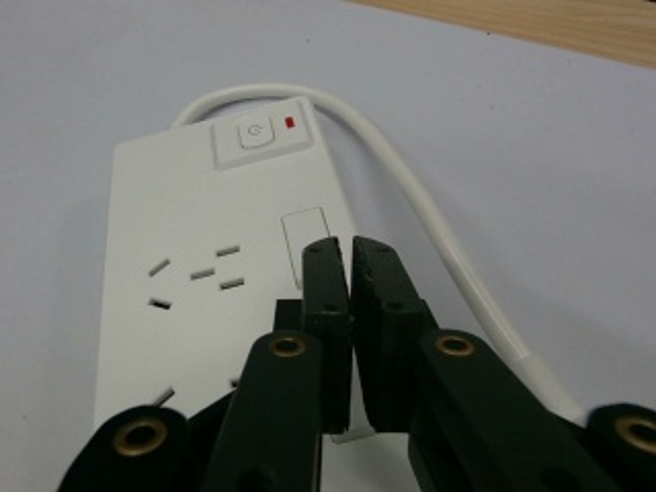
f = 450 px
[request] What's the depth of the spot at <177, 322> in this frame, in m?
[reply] 0.130 metres
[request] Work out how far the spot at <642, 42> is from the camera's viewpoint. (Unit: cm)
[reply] 24.9 centimetres
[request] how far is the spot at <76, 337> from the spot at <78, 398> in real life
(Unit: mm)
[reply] 24 millimetres
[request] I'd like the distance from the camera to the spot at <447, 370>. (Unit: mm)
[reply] 64 millimetres
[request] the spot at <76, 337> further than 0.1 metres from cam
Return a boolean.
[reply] True
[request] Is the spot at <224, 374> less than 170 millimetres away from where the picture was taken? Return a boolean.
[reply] True
